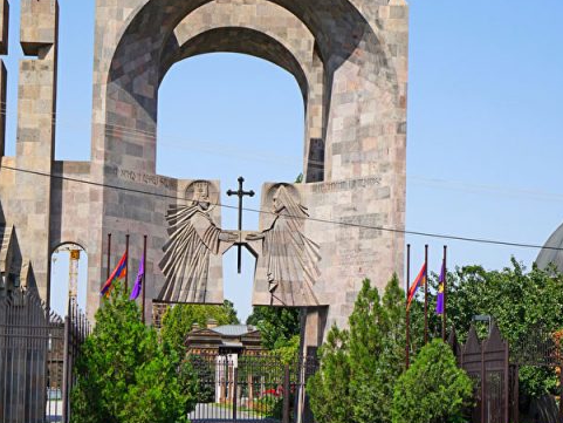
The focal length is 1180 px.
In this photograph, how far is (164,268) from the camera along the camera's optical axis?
1610 inches

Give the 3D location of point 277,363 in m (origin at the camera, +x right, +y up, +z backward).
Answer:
(-0.13, -5.18, -40.39)

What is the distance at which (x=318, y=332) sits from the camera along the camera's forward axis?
43.0 m

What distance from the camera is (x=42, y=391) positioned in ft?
84.1

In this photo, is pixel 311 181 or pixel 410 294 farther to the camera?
pixel 311 181

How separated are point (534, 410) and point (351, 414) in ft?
47.2

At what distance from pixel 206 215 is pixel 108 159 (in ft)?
14.3

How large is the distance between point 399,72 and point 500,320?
39.8 feet

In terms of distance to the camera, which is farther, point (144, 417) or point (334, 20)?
point (334, 20)

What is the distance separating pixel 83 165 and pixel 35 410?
1273cm

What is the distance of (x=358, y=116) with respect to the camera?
138 ft

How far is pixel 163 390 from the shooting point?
2630 centimetres

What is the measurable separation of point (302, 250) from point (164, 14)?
963cm

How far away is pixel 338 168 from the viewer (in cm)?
4236

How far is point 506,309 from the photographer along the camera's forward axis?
4765 centimetres

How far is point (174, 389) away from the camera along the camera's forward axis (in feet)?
87.9

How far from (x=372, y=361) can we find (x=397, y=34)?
13096 mm

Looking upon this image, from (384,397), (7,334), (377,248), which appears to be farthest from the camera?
(377,248)

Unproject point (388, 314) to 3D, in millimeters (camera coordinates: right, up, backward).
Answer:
(2932, -2852, -33132)

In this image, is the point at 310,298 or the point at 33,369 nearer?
the point at 33,369

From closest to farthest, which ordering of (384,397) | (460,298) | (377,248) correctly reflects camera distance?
(384,397)
(377,248)
(460,298)

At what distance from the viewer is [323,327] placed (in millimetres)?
42506

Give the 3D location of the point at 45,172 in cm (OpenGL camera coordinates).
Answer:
(-779, 128, -3861)
